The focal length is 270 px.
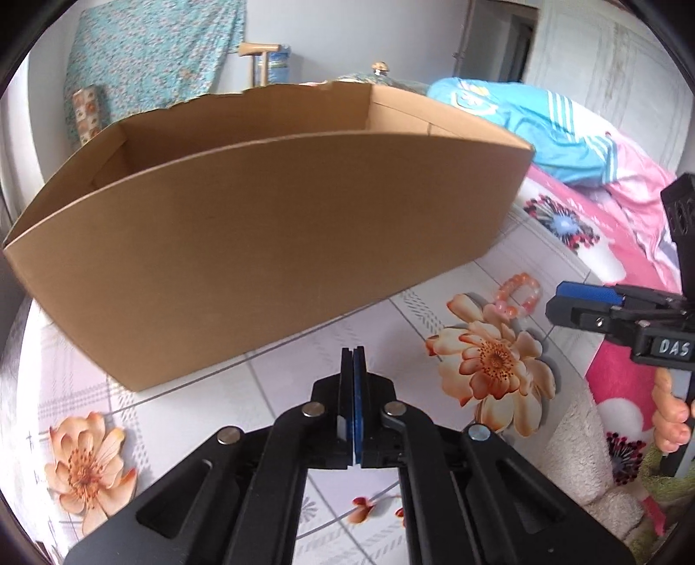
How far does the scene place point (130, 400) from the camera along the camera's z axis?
0.109 meters

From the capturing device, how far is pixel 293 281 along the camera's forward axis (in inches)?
4.65

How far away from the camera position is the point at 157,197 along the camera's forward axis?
0.191ft

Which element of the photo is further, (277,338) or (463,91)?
(463,91)

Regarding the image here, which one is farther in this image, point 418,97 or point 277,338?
point 418,97

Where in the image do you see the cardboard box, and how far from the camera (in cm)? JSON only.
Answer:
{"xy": [269, 244], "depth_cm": 9.5}

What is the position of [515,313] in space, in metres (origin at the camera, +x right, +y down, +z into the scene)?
(0.131, 0.015, 0.179)

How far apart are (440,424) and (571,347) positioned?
0.482 ft

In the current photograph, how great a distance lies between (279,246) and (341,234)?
1.08 inches

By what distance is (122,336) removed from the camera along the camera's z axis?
8.3 centimetres

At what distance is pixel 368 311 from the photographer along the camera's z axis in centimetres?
17.2

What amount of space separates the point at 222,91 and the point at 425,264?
6.805ft

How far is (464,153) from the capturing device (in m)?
0.107

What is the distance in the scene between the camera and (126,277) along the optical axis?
0.068 m

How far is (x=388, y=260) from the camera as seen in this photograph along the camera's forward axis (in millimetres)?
146

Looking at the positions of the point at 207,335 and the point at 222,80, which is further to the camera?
the point at 222,80

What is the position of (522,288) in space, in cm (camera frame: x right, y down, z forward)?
(15.6, -0.4, 20.3)

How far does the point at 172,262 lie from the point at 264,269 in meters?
0.037
